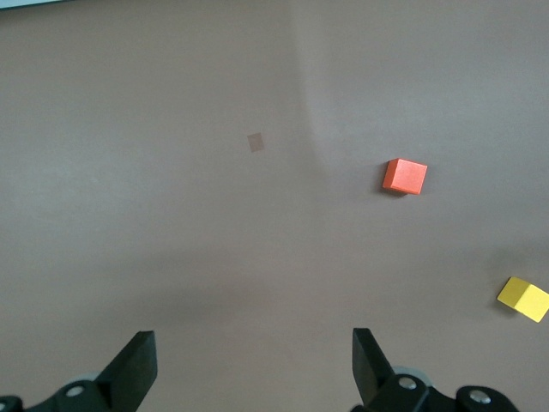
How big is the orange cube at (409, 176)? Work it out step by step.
True size ≈ 6.0 cm
Edges: (386, 171), (423, 180)
Apparent size = √((423 − 386)² + (180 − 171)²) = 38 px
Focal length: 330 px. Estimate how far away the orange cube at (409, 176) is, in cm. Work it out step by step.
Distance from the camera = focal length × true size ÷ apparent size = 330 × 6.0 ÷ 38 = 52.1 cm
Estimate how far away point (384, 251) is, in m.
0.593
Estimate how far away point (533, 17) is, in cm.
56.0
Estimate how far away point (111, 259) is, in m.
0.601
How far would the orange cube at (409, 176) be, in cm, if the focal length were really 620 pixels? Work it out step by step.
Distance from the camera = focal length × true size ÷ apparent size = 620 × 6.0 ÷ 38 = 97.9 cm
